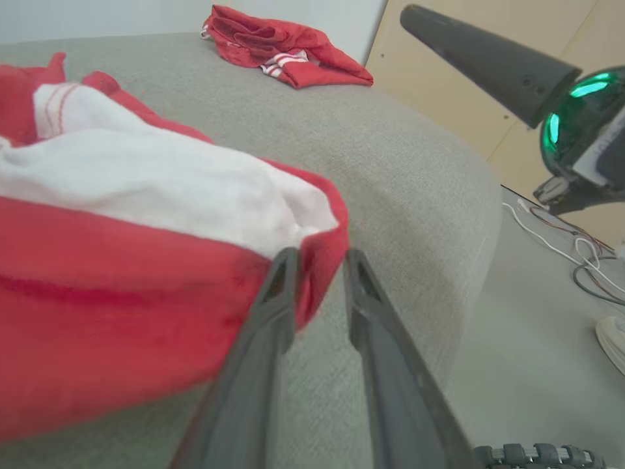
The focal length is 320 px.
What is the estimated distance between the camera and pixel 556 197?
0.12 meters

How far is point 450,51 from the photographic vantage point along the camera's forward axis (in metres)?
0.14

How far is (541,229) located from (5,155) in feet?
5.04

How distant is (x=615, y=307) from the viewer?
41.06 inches

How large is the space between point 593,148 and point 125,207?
157mm

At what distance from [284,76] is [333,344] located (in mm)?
327

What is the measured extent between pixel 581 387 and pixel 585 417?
0.251 feet

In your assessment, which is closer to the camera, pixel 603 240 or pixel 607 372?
pixel 607 372

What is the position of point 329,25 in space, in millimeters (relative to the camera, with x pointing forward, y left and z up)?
(952, -50, 625)

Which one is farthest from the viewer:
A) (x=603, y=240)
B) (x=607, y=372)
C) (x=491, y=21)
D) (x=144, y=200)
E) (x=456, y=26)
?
(x=603, y=240)

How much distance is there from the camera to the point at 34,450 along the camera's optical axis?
95 millimetres

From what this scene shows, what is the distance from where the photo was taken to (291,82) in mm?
373

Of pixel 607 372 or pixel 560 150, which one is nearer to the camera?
pixel 560 150

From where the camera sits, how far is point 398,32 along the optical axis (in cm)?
114.5

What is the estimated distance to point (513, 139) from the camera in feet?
3.69

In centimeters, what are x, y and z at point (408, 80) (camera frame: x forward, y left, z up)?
(120.4, -36.2, 58.0)

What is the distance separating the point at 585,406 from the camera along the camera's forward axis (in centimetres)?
66.2

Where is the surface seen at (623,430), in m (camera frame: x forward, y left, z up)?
(0.640, -0.690, -0.433)

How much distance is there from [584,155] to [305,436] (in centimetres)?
14.5

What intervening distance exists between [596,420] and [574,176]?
34.06 inches

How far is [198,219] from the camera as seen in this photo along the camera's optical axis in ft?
0.35

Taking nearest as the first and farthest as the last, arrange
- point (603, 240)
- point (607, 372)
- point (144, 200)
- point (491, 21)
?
point (144, 200), point (607, 372), point (491, 21), point (603, 240)

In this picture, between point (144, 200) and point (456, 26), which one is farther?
point (456, 26)
